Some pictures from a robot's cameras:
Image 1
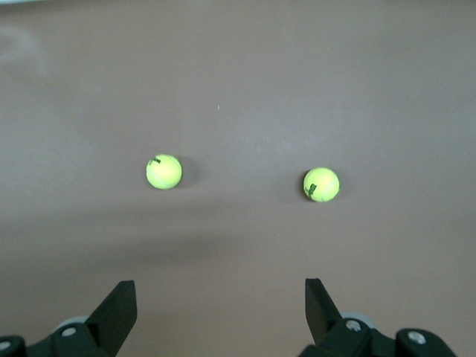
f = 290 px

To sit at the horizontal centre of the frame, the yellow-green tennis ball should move left.
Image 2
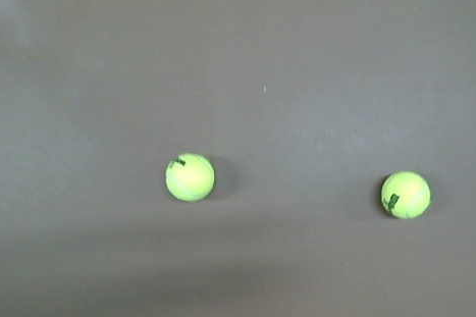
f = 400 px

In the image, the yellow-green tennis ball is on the right.
